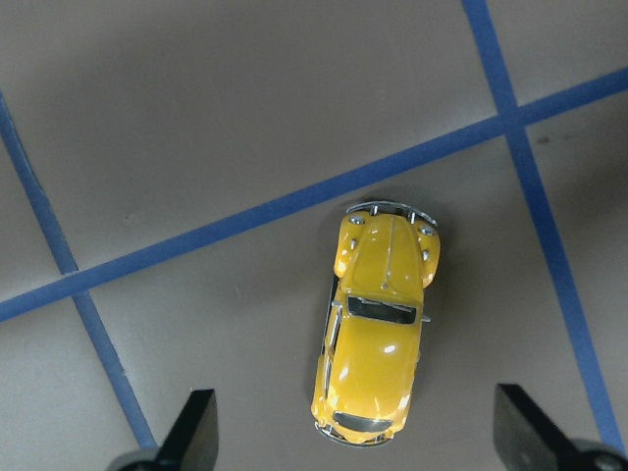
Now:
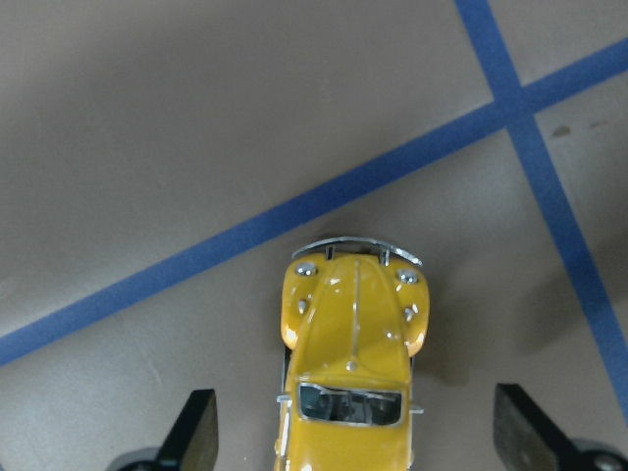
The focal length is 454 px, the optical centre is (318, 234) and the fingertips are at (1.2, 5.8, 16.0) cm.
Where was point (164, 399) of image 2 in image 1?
[241, 310]
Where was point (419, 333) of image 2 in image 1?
[430, 272]
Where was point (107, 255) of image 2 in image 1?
[212, 201]
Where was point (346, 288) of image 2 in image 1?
[384, 236]
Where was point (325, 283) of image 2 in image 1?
[369, 230]
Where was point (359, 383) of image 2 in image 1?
[388, 298]
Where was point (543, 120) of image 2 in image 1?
[531, 131]
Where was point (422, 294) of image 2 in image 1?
[435, 244]
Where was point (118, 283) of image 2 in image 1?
[217, 221]
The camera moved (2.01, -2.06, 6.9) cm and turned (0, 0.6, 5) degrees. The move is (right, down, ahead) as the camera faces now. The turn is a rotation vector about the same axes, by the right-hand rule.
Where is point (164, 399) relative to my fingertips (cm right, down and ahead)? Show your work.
In image 1: (241, 310)
Lens distortion: small
Without the rotation = (241, 310) rotated by (0, -0.6, -5) degrees = (243, 317)
Shift in y = 317 − 399 = -82 px
Pixels from centre = 317 − 234 = 83 px
Depth = (focal length × move down − pixels from centre × move ahead) / shift = (454 × (-2.06) − 83 × 6.9) / (-82) = (-935.24 − 572.7) / (-82) = -1507.94 / (-82) = 18.4 cm
Right of the camera = (x − centre x) × depth / focal length = (164 − 318) × 18.4 / 454 = -6.2 cm
Down from the camera = (y − centre y) × depth / focal length = (399 − 234) × 18.4 / 454 = 6.7 cm
From the fingertips = (right, down, depth) − fingertips = (-6.2, 6.7, 18.4) − (1.2, 5.8, 16.0) = (-7.4, 0.9, 2.4) cm
Between the fingers? no
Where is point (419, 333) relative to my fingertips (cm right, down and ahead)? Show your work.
In image 1: (430, 272)
Lens distortion: small
Without the rotation = (430, 272) rotated by (0, -0.6, -5) degrees = (428, 262)
Shift in y = 262 − 333 = -71 px
Pixels from centre = 262 − 234 = 28 px
Depth = (focal length × move down − pixels from centre × move ahead) / shift = (454 × (-2.06) − 28 × 6.9) / (-71) = (-935.24 − 193.2) / (-71) = -1128.44 / (-71) = 15.9 cm
Right of the camera = (x − centre x) × depth / focal length = (419 − 318) × 15.9 / 454 = 3.5 cm
Down from the camera = (y − centre y) × depth / focal length = (333 − 234) × 15.9 / 454 = 3.5 cm
From the fingertips = (right, down, depth) − fingertips = (3.5, 3.5, 15.9) − (1.2, 5.8, 16.0) = (2.3, -2.3, -0.1) cm
Between the fingers? no
